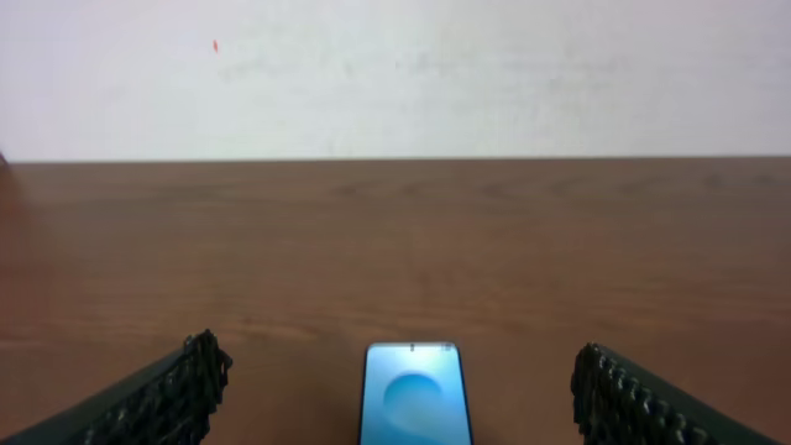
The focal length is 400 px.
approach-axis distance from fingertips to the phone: 11.8 cm.
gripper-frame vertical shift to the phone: Down: 16.7 cm.
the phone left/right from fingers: Right: 1.2 cm.
